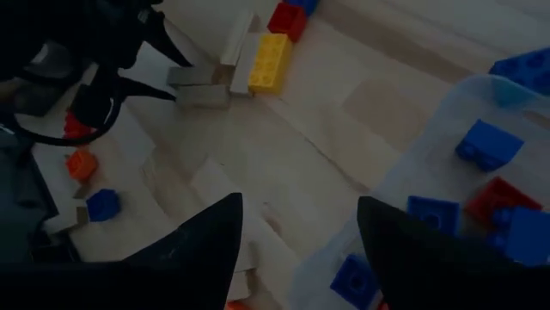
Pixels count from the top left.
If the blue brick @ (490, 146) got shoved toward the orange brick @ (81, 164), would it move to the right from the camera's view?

no

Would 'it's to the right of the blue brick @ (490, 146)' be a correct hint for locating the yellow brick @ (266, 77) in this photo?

no

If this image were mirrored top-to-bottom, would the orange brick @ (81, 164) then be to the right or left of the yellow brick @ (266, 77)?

left

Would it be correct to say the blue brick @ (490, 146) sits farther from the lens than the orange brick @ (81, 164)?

no

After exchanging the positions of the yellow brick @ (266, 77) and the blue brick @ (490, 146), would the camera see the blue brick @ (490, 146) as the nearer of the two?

no

